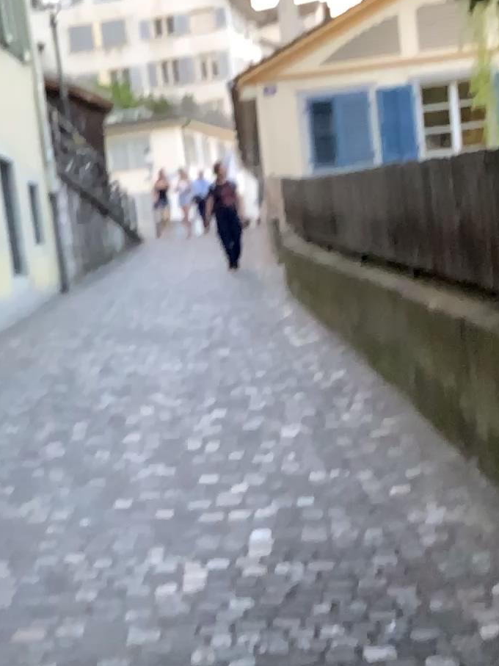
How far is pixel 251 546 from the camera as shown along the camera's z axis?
178 inches

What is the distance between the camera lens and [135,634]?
3.74 metres

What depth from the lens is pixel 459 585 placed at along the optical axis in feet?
12.9

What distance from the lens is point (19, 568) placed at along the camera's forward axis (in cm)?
447
